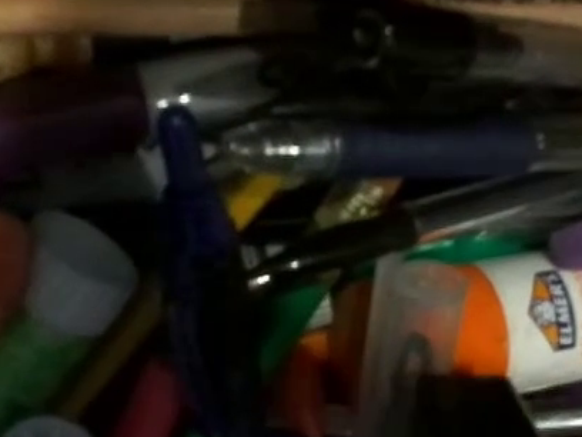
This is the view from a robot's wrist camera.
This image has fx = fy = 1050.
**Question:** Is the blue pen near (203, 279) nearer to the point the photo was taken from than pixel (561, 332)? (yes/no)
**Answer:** Yes.

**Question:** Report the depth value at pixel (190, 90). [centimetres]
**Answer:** Its depth is about 15.8 centimetres.

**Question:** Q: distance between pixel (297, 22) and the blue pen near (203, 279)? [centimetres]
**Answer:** That's roughly 4.1 centimetres.

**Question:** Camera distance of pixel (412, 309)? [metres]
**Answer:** 0.162 metres.

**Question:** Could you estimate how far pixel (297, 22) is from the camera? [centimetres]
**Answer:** Approximately 16.2 centimetres.

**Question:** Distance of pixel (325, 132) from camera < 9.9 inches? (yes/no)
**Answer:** Yes.

